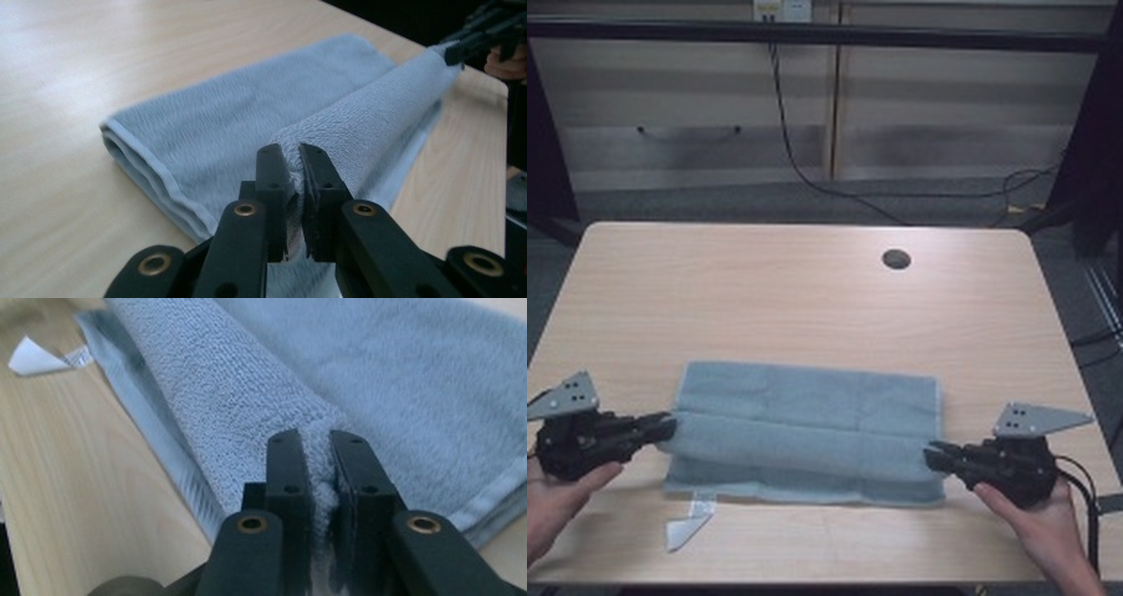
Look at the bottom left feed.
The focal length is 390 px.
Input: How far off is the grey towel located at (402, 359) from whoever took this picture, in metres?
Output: about 0.201 metres
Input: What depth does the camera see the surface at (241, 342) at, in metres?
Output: about 0.172 metres
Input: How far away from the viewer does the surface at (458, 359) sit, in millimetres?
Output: about 187 millimetres
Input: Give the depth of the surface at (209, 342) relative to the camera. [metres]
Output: about 0.174 metres
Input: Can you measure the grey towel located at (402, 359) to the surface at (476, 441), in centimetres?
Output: about 6.4 centimetres
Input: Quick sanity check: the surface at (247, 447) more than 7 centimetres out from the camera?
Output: yes
